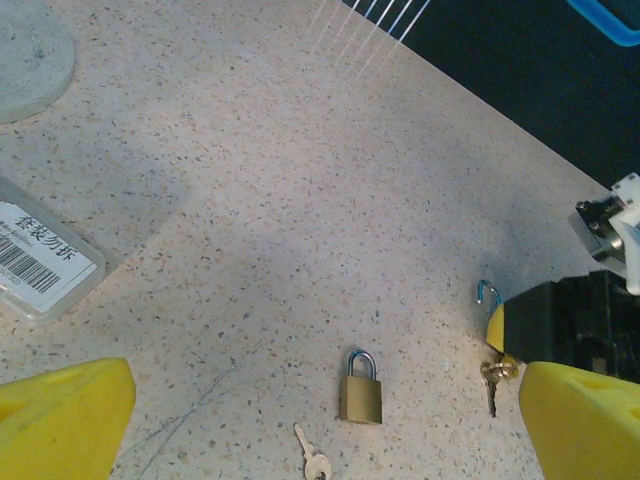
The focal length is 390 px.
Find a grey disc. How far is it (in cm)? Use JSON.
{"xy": [25, 45], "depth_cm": 23.4}
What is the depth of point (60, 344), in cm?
17.7
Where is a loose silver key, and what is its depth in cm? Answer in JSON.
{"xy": [312, 461], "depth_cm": 20.3}
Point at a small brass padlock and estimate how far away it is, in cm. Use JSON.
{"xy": [362, 391], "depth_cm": 22.6}
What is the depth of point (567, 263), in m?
0.437
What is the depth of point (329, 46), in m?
0.423
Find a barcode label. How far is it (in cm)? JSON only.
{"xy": [38, 266], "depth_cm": 17.2}
